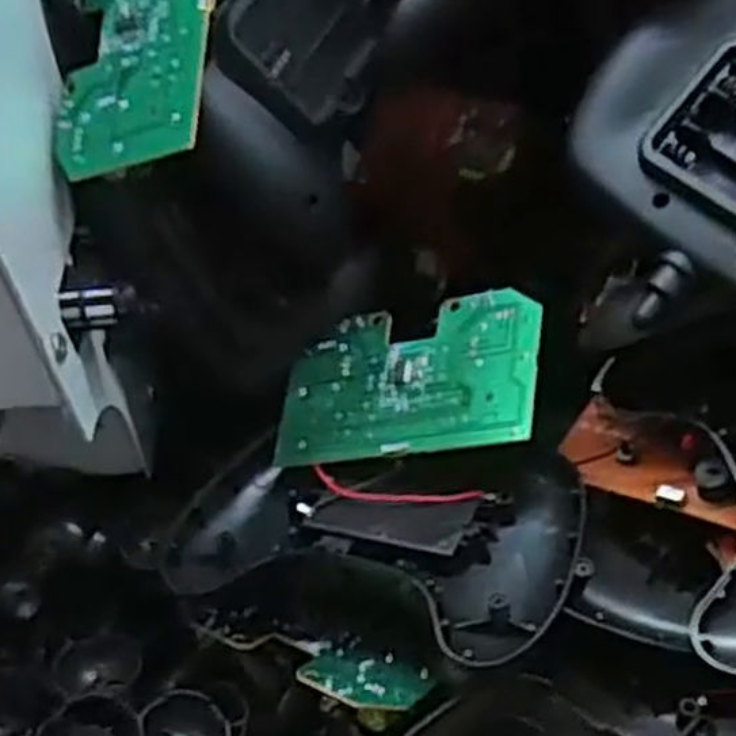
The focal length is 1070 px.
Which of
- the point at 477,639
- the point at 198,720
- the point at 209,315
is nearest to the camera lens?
the point at 477,639

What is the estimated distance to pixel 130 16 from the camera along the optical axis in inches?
13.06

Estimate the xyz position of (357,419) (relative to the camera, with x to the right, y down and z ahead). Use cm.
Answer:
(-0.3, 1.8, 35.1)

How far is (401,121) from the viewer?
396 millimetres

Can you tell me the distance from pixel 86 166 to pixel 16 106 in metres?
0.023

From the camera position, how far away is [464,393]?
336 mm

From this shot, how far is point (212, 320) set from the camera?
1.200 feet

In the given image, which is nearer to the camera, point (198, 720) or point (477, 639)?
point (477, 639)

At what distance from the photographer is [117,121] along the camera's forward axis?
0.318 metres

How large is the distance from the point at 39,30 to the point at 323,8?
0.086 m

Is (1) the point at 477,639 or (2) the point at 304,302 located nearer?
(1) the point at 477,639

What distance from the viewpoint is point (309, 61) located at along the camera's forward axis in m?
0.355

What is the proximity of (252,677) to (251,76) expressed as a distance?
0.596 feet

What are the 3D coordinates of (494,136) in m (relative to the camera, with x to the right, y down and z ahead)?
(0.044, -0.078, 0.386)

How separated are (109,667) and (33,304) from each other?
0.117m

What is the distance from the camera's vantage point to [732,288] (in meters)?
0.294

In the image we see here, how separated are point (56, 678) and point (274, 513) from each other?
8.7 centimetres

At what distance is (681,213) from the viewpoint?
0.990ft

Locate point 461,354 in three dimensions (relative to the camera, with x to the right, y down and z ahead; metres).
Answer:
(0.030, -0.003, 0.344)

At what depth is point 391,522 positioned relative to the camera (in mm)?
333

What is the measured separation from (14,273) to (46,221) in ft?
0.112

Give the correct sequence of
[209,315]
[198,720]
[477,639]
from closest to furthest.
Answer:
1. [477,639]
2. [198,720]
3. [209,315]

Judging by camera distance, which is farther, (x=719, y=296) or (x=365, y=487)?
(x=365, y=487)
